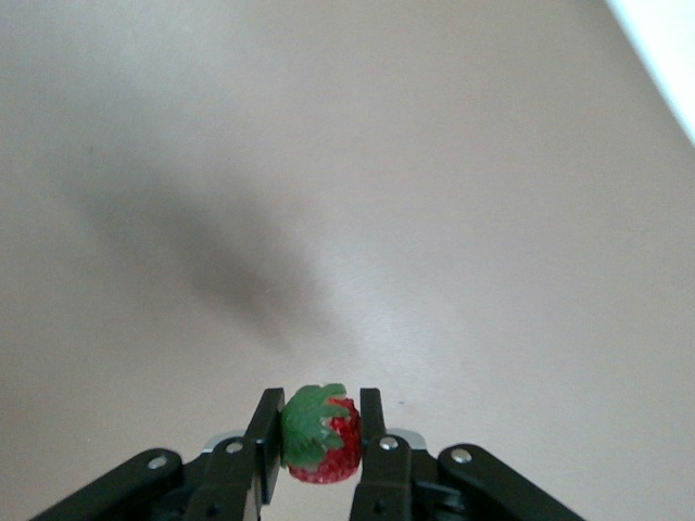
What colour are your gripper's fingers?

Black.

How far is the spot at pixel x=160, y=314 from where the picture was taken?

About 9.9in.

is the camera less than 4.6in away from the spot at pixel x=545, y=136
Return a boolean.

False

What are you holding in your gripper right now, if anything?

I'm holding a strawberry with a green leafy top between my two fingers.

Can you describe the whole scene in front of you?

My two gripper fingers are at the bottom of the view with a strawberry between them. Beyond them is a plain, light greyish surface with a soft, dark shadow on the left. A bright white area shows in the top right corner.

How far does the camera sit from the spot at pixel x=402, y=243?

About 10.7in.

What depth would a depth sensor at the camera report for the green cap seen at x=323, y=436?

Close to 5.1in.

